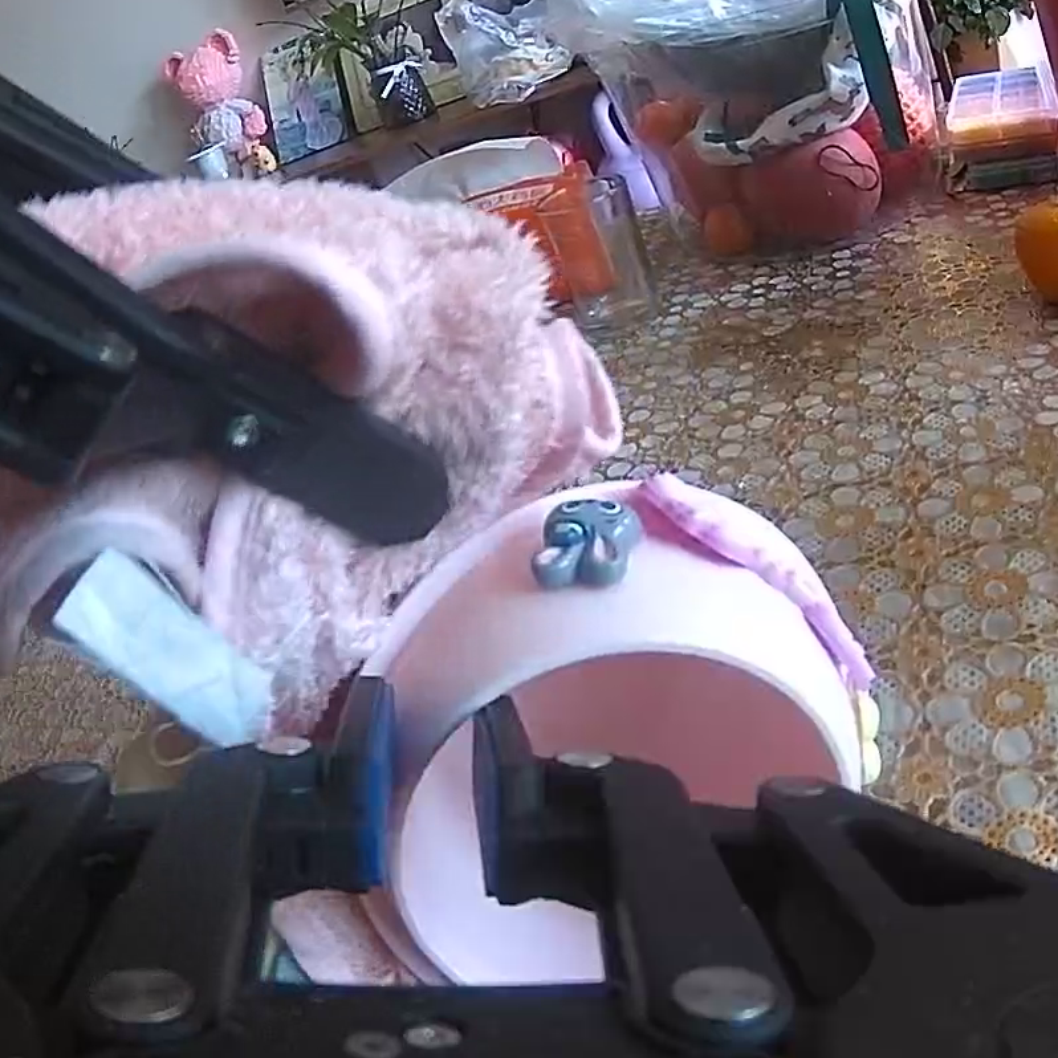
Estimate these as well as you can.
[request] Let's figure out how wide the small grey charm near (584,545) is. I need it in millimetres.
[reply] 15
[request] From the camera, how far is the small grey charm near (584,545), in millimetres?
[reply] 148
